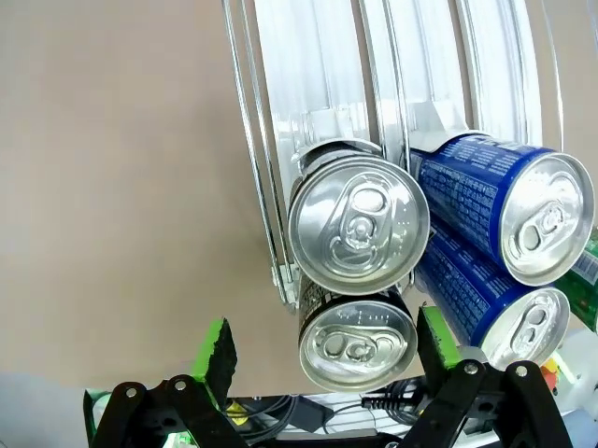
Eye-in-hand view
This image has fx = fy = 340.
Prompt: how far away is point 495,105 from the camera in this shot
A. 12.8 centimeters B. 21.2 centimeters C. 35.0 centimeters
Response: B

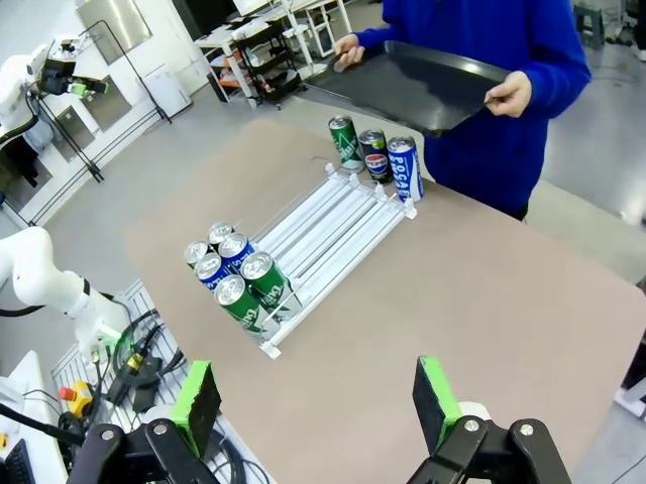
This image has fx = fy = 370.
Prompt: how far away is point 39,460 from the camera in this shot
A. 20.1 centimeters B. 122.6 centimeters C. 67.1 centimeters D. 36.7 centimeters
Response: C

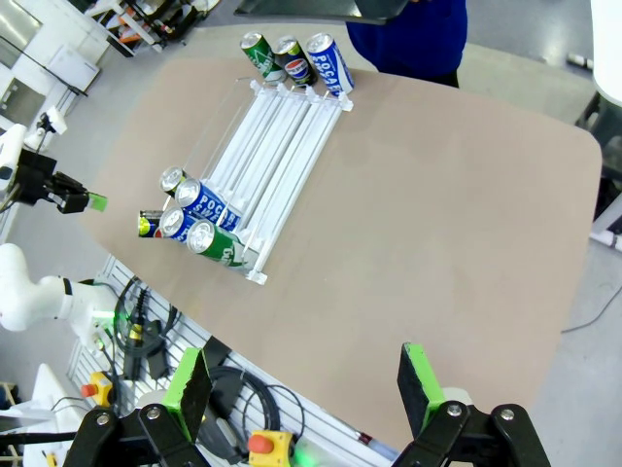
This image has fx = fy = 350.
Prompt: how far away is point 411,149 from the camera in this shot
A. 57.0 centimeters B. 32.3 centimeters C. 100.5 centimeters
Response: A

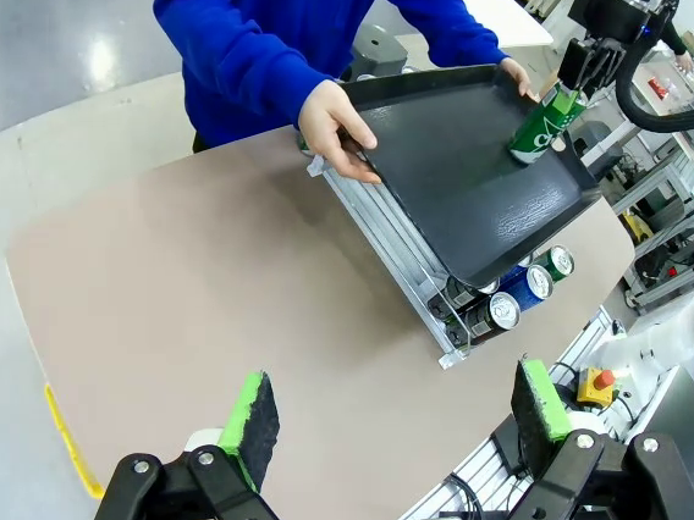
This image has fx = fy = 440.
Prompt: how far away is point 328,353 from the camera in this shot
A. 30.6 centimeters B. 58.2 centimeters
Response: B

